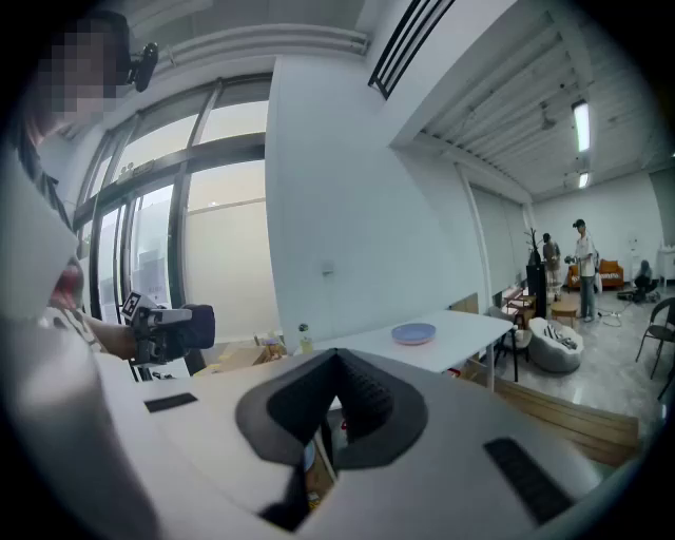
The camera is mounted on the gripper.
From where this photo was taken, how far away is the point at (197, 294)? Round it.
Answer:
Its depth is about 1.15m.
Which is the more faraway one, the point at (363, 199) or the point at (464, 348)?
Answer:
My answer is the point at (363, 199).
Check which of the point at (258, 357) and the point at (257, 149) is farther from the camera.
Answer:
The point at (257, 149) sits farther back.
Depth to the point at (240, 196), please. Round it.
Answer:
1.32m or so.
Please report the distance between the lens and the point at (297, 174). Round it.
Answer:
1.08m or so.
